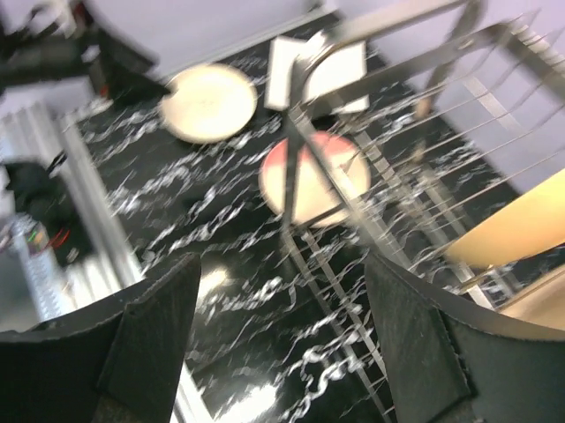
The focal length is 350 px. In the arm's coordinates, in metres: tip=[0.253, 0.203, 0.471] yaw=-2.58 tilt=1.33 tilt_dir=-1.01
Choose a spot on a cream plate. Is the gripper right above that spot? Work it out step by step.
Cream plate: at (524, 229)
Where the gripper would land: (279, 352)
Offset right in the picture: about 0.124 m
Offset up in the picture: about 0.022 m
Picture right, in the arm's axes = (cos(yaw), sin(yaw)) = (cos(-2.58), sin(-2.58)) = (-0.846, -0.533)
Picture up, in the arm's axes = (-sin(yaw), cos(yaw)) = (0.533, -0.846)
Move = offset right * picture right + offset up * picture up = 0.124 * (-0.846, -0.533) + 0.022 * (0.533, -0.846) = (-0.093, -0.085) m
Goal = tip + move = (0.253, 0.203) + (-0.093, -0.085) = (0.160, 0.118) m
Length of the move = sqrt((-0.093)^2 + (-0.085)^2) = 0.126 m
Lined up (within 0.02 m)? 0.126 >= 0.02, so no
